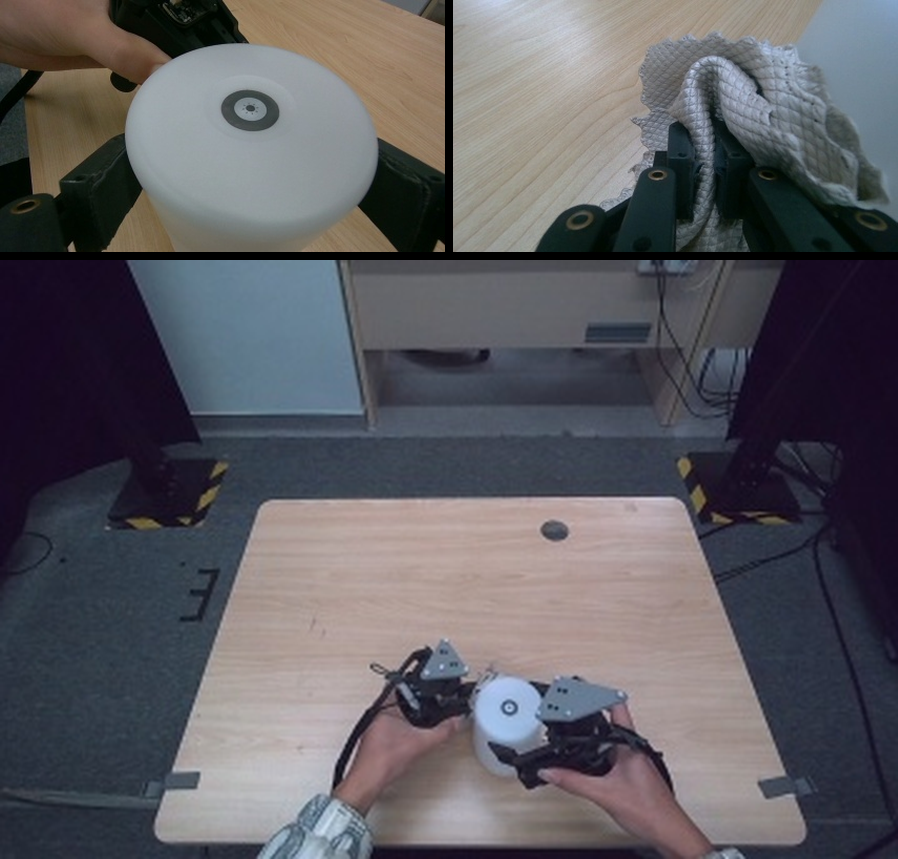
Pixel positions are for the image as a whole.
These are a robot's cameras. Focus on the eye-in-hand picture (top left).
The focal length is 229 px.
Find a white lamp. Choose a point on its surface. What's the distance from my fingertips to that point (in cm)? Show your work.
Where the fingertips would meet: at (239, 139), depth ≈ 11.2 cm
White lamp: at (252, 152), depth ≈ 6.2 cm
Forward = object depth − fingertip depth = 6.2 − 11.2 = -5.0 cm
Right of the fingertips ≈ -0.1 cm
Down from the fingertips ≈ 0.1 cm
Distance = √(forward² + right² + down²) = √((-5.0)² + (-0.1)² + 0.1²) = 5.0 cm
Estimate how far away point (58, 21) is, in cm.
12.3
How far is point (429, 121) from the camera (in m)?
0.238
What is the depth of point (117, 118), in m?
0.232
